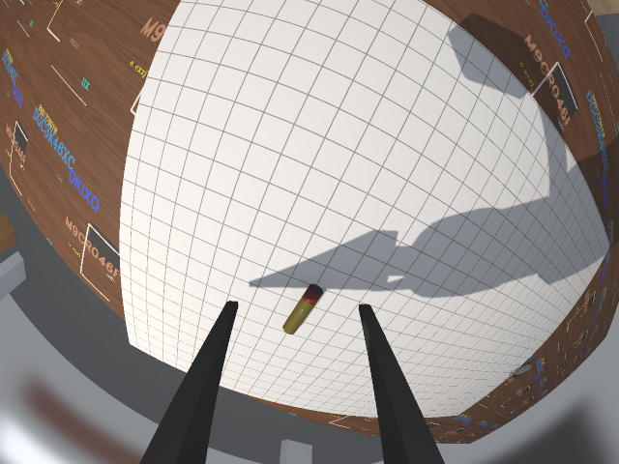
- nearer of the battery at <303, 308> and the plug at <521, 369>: The battery.
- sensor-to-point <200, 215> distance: 13.8 centimetres.
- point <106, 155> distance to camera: 12.1 centimetres.
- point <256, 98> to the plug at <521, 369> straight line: 46.7 centimetres.
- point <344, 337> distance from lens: 17.9 centimetres.
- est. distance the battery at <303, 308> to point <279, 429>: 280.9 centimetres.
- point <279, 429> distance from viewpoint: 198.8 centimetres.
